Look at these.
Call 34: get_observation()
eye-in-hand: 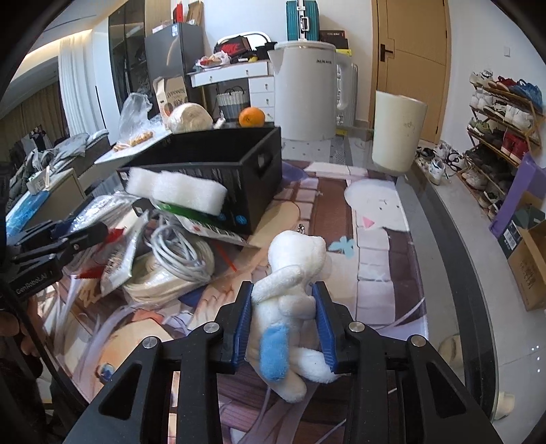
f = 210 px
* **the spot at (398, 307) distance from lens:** 0.139 m.
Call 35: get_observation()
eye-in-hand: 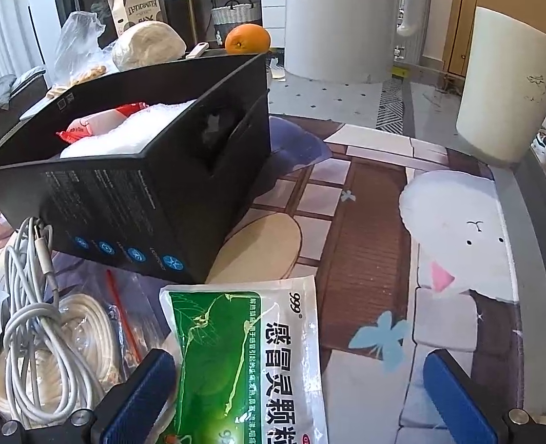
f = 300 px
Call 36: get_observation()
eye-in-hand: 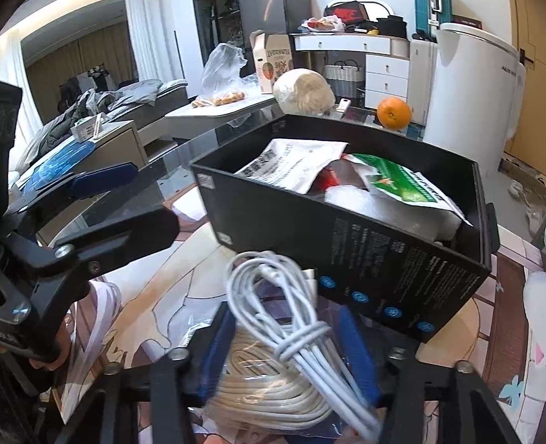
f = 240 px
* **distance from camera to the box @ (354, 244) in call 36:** 0.100 m.
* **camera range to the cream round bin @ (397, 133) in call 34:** 0.243 m.
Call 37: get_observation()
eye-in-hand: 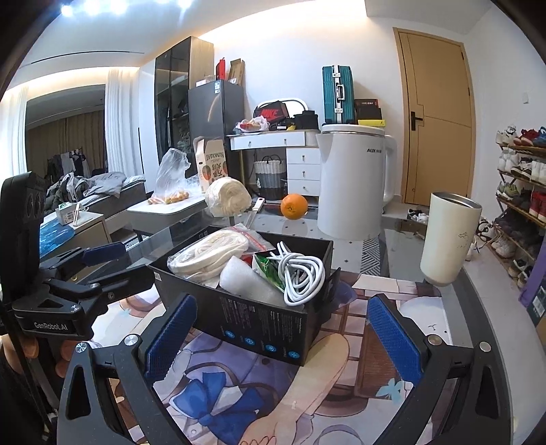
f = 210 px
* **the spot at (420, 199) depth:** 2.028 m.
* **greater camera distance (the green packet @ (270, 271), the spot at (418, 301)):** The spot at (418, 301).
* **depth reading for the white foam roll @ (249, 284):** 0.177 m.
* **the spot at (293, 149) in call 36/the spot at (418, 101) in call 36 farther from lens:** The spot at (418, 101) in call 36.
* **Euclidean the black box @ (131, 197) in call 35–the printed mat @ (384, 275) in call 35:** 0.115 m.
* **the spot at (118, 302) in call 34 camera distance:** 0.142 m.
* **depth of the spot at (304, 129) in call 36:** 0.209 m.
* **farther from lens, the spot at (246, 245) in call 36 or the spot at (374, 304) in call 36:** The spot at (246, 245) in call 36.
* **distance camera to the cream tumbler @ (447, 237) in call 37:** 0.216 m.
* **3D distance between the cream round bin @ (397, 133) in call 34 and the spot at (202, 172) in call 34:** 0.265 m.
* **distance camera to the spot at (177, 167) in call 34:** 0.163 m.
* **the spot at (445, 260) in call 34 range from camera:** 0.171 m.
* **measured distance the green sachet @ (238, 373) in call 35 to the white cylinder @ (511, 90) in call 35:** 0.249 m.
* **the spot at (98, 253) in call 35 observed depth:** 0.143 m.
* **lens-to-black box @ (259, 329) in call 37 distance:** 0.161 m.
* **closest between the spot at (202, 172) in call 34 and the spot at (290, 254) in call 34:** The spot at (290, 254) in call 34.
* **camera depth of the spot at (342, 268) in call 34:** 0.170 m.
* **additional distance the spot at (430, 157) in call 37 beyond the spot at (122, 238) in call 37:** 0.262 m.
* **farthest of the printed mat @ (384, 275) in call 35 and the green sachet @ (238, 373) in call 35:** The printed mat.
